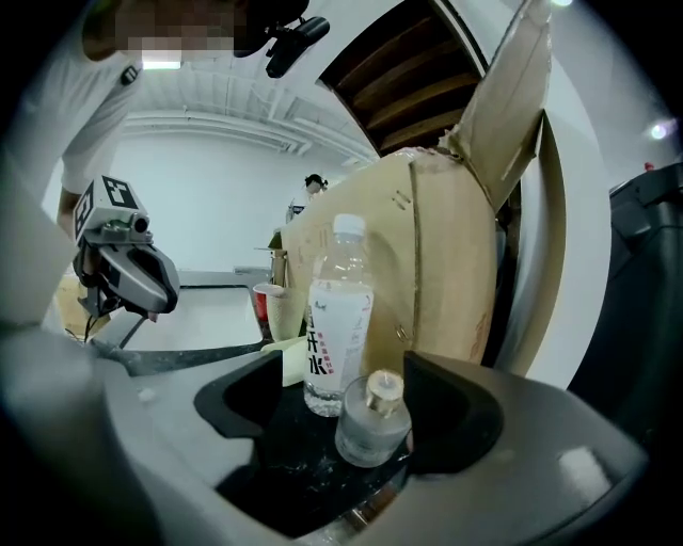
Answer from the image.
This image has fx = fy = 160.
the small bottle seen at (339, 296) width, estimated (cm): 5.6
